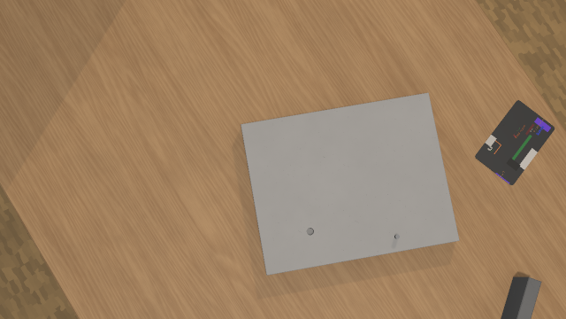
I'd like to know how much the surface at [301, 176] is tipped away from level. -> 0 deg.
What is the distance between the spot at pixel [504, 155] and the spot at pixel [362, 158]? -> 16.6 cm.
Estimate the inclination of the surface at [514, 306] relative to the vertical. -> 0 deg.
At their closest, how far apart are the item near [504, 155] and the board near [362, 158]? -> 4.2 cm.
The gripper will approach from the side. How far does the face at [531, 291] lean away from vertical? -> 90 deg.
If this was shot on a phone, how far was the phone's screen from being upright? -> 81 deg.
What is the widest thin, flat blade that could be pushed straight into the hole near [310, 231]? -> 0.8 cm.
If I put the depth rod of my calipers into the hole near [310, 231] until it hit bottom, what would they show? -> 0.8 cm.
